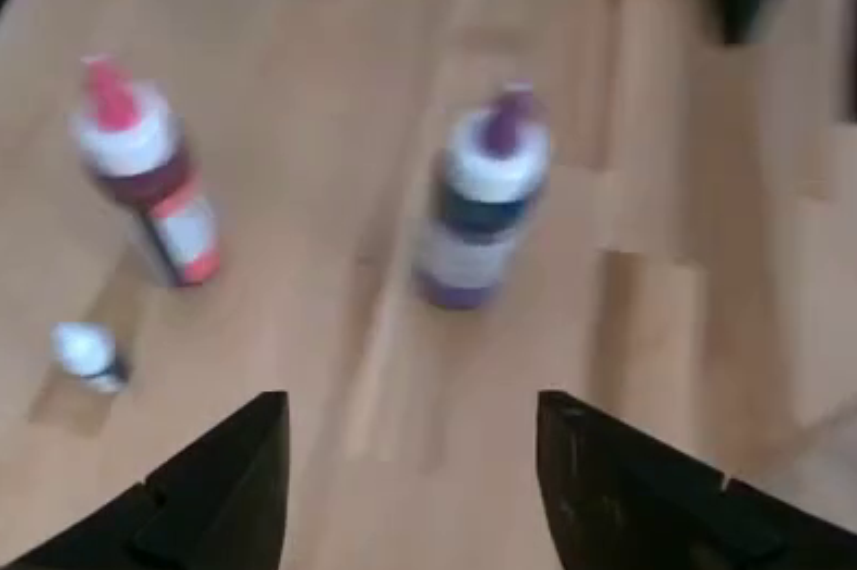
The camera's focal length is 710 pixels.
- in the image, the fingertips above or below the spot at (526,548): Above
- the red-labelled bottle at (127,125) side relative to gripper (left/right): Left
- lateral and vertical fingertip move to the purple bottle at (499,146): Right 0.033 m, up 0.024 m
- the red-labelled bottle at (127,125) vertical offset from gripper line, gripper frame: Up 0.030 m
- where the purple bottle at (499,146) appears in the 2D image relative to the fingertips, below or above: Above
